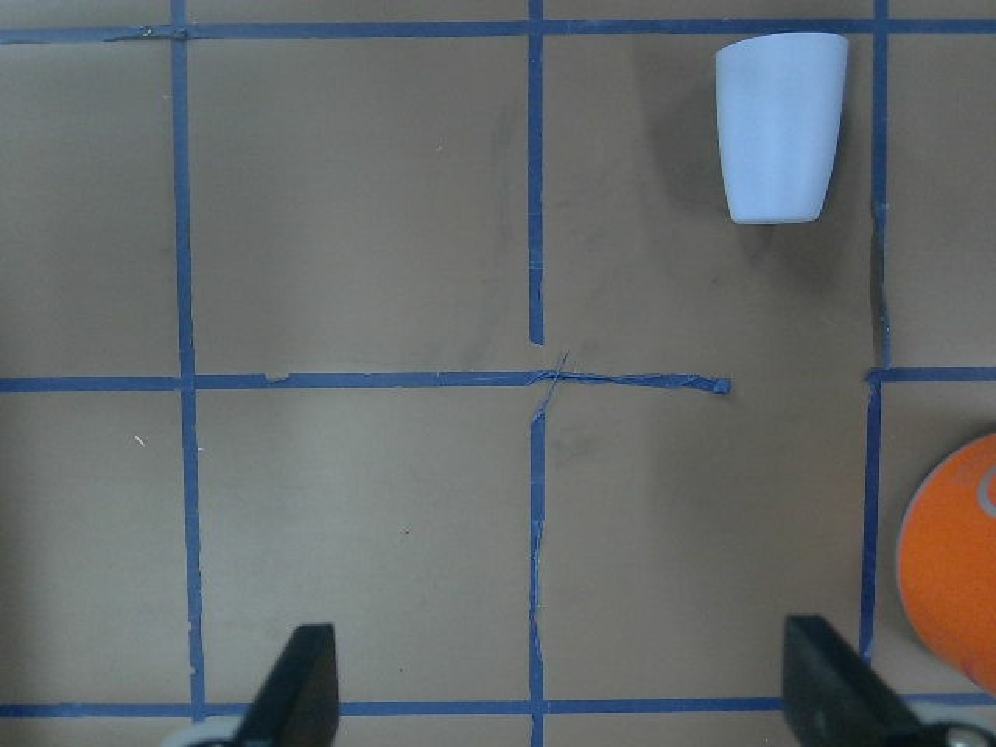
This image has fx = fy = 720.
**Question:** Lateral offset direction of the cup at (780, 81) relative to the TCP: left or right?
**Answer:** Right.

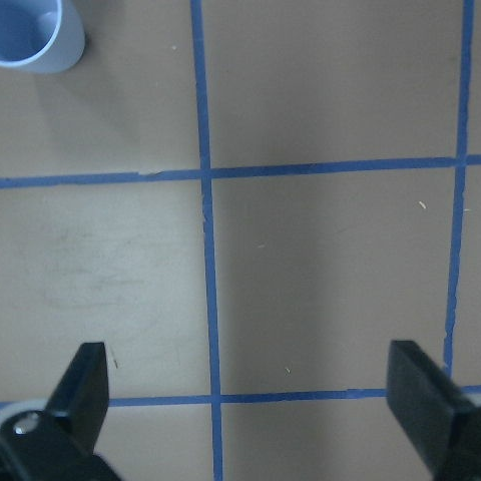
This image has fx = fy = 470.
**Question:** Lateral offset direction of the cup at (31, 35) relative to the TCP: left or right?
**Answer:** Left.

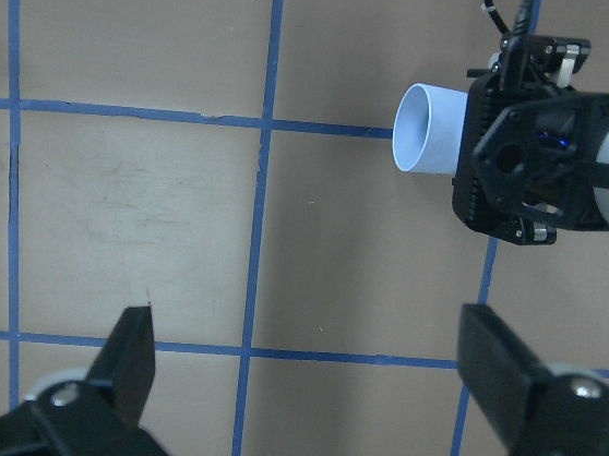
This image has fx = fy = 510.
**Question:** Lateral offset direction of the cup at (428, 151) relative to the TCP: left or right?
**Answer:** Right.

